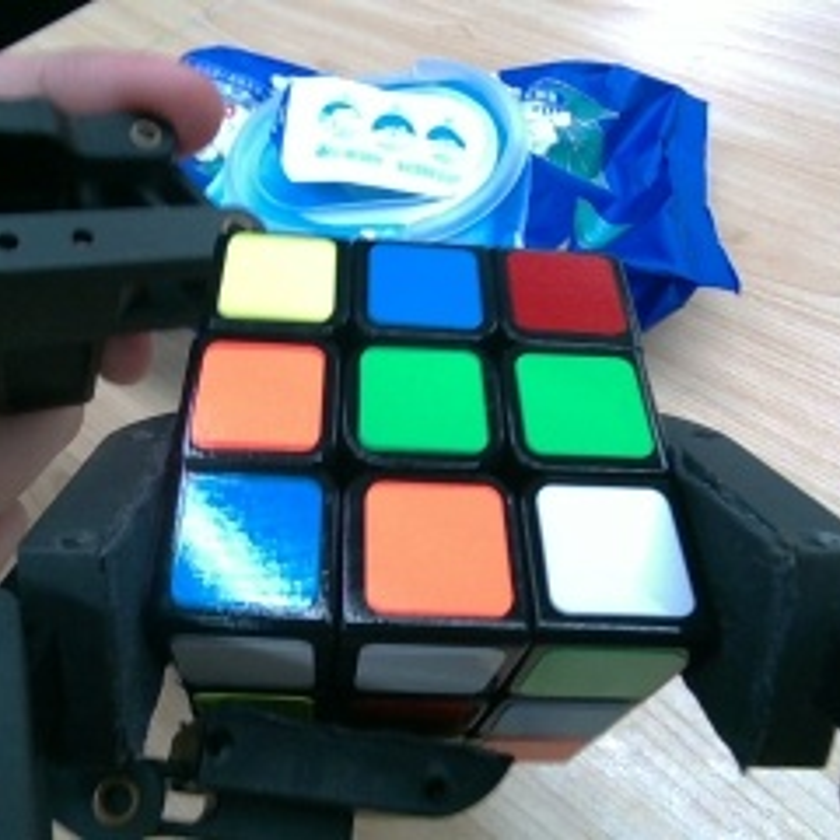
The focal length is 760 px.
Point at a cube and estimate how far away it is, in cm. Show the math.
Location: (428, 404)
Edges: (177, 482), (680, 513)
Size in the image = √((680 - 177)² + (513 - 482)²) = 504 px
Actual size ≈ 5.1 cm
Depth = focal length × actual size / size in the image = 760 × 5.1 / 504 = 7.7 cm
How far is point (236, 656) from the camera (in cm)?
7.2
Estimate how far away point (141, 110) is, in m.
0.122
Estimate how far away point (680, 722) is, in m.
0.181
